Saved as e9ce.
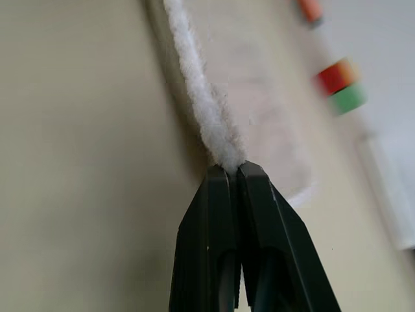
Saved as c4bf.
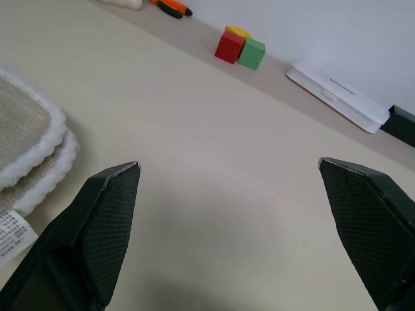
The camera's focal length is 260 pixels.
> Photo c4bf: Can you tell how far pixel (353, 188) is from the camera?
approx. 3.1in
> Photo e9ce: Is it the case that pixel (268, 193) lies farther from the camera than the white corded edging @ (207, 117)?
no
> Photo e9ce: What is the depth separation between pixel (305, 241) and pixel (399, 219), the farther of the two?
approx. 14.1in
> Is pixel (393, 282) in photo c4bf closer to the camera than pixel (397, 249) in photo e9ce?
yes
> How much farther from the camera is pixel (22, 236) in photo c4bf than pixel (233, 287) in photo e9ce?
2.7in
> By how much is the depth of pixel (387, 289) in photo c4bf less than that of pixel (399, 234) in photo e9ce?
13.6in
